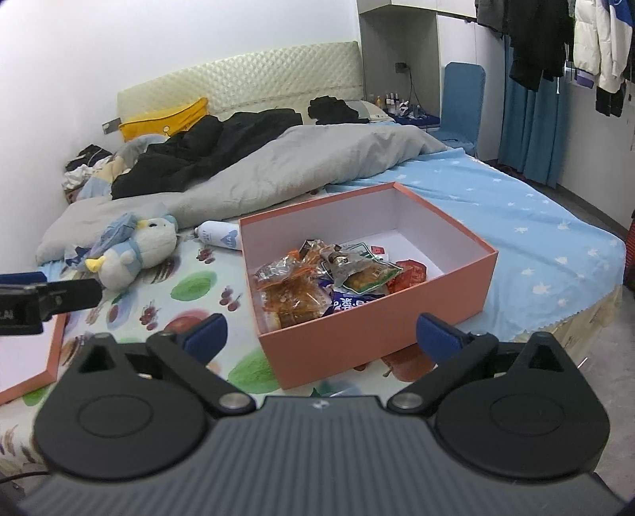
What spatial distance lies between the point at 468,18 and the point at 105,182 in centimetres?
252.2

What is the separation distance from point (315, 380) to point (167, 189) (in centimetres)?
76.4

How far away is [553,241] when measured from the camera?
20.84 inches

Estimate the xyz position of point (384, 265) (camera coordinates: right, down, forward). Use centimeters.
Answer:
(10.9, 3.1, 50.2)

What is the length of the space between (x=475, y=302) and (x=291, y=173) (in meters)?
0.591

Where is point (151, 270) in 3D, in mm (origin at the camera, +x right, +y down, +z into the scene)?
(-408, 57, 625)

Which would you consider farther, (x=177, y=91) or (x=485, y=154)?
(x=485, y=154)

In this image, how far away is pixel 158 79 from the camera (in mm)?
1566

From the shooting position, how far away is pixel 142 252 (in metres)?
0.581

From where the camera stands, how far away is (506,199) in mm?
716

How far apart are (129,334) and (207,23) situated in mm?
2069

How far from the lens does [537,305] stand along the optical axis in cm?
40.6

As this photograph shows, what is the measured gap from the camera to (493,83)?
177.9 cm

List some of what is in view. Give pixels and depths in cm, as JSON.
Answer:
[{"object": "snack packets", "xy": [329, 278], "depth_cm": 52.7}, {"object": "plush duck", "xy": [131, 254], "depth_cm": 55.4}, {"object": "box", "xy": [373, 337], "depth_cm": 34.2}, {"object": "bottle", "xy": [220, 236], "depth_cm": 64.2}]

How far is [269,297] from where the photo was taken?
49.9 cm

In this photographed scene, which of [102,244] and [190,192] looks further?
[190,192]

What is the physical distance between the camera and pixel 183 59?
5.242 ft

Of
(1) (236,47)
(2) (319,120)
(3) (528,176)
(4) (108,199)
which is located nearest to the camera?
(4) (108,199)
